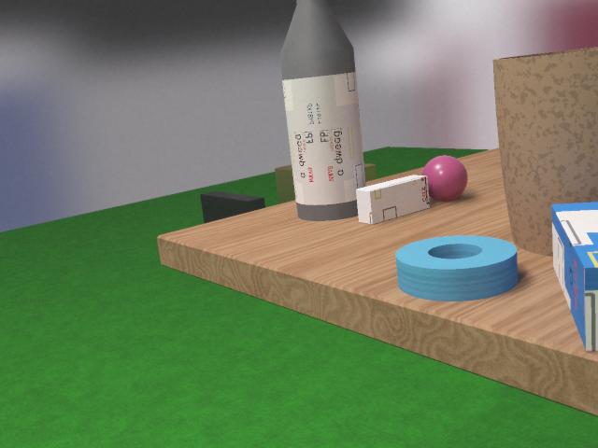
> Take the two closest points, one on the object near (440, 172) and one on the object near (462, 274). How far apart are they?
0.178 metres
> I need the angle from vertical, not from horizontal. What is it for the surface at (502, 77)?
1°
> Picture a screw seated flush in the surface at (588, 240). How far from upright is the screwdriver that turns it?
0°
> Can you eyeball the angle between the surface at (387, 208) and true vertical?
0°
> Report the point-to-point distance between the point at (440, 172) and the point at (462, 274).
0.252 metres
